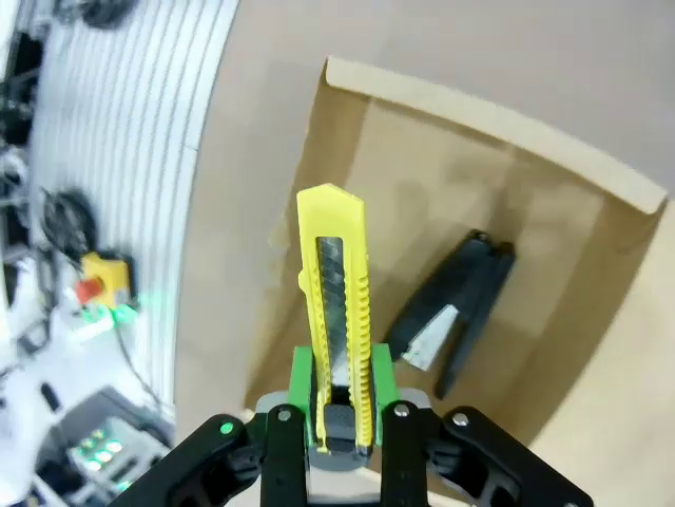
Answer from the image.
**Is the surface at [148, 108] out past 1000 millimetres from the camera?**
no

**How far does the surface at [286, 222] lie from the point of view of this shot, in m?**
0.209 metres

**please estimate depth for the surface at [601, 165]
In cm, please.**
14.1 centimetres

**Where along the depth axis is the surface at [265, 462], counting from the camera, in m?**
0.085 metres

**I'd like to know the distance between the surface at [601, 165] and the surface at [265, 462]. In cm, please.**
17.6 centimetres

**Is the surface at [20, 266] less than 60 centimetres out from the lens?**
no

